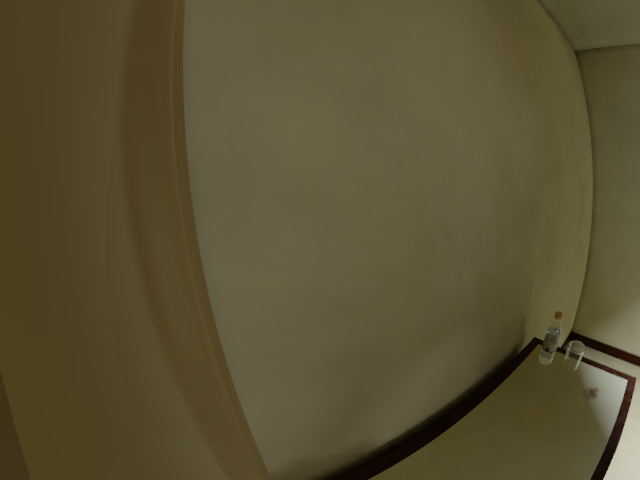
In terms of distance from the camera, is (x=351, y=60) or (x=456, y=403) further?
(x=456, y=403)

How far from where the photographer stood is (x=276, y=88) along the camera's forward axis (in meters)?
0.351

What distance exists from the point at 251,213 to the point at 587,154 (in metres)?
2.280

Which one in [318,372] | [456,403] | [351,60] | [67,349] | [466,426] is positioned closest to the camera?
[67,349]

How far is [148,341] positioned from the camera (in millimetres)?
76

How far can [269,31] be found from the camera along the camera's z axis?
32.8cm

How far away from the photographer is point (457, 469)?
457 millimetres

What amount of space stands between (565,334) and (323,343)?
2.373 metres

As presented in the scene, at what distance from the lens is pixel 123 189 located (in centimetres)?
9.2

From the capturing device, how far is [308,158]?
391mm

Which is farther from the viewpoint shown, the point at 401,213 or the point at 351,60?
the point at 401,213

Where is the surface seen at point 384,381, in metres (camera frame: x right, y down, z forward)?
(0.144, 0.316, 0.543)

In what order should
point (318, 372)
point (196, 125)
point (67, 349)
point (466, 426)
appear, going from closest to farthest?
1. point (67, 349)
2. point (196, 125)
3. point (318, 372)
4. point (466, 426)

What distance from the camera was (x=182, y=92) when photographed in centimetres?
26.5

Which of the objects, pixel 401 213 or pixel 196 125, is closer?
pixel 196 125

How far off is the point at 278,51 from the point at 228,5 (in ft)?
0.385

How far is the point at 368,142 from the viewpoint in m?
0.429

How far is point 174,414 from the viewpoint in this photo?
67mm

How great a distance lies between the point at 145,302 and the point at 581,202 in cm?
207.7

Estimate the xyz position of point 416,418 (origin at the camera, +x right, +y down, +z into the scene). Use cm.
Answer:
(28.1, 52.0, 64.3)

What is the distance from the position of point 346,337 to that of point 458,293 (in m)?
0.323

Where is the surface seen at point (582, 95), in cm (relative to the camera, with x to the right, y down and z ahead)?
(200.6, -110.4, 117.3)

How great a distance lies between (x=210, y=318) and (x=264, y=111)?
0.290 m
